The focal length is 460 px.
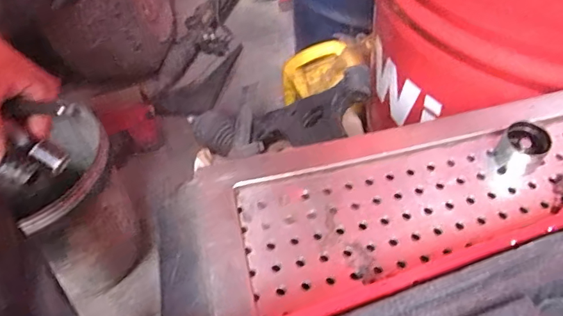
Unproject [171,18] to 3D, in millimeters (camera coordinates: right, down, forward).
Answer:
(-369, -474, 1574)

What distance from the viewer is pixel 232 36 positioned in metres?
1.520

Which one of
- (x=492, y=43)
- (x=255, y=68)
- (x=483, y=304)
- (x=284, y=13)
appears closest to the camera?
(x=483, y=304)

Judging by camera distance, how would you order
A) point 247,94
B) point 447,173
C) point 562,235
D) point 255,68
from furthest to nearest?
1. point 255,68
2. point 247,94
3. point 447,173
4. point 562,235

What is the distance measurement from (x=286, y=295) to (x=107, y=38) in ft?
3.331

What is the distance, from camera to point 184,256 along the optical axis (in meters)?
0.325

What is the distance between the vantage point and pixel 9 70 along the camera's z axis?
0.378 meters

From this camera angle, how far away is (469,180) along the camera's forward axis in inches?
13.02

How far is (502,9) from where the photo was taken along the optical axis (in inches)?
18.29

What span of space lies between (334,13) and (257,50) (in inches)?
18.35

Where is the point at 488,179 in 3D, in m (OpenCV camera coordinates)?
(0.152, 0.016, 0.330)

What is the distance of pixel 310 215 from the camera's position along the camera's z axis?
0.323 m

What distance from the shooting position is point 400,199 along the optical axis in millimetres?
326

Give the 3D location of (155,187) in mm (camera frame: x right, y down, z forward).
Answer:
(-312, 72, 1174)

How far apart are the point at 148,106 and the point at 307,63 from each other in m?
0.414

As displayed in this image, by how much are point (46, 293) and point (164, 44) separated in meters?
0.995

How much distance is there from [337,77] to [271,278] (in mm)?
776

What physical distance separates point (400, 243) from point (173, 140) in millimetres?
1052

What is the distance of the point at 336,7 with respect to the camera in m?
1.050

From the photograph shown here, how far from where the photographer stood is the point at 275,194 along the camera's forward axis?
33.3 centimetres

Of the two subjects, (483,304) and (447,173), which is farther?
(447,173)

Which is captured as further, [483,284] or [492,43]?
[492,43]

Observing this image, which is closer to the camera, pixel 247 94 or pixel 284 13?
pixel 247 94
